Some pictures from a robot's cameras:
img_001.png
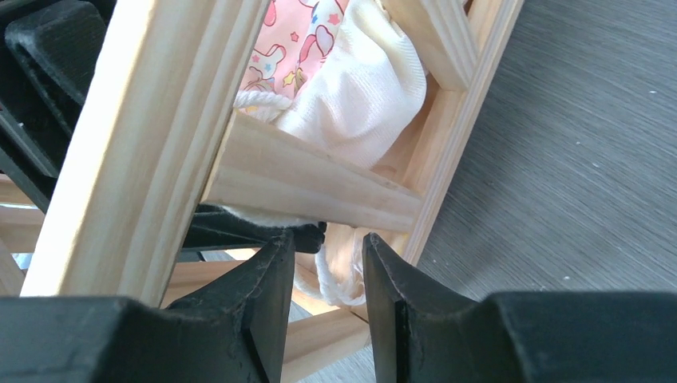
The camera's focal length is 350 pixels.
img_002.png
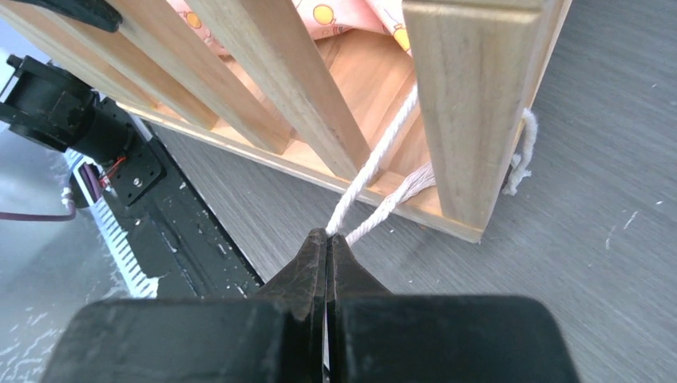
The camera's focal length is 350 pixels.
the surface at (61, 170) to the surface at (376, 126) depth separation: 25 cm
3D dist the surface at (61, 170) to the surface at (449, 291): 56 cm
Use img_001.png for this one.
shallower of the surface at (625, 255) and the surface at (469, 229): the surface at (625, 255)
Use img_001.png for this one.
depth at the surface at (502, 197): 30 cm
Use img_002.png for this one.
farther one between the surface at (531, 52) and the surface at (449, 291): the surface at (449, 291)
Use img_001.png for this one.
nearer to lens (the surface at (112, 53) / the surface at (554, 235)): the surface at (112, 53)
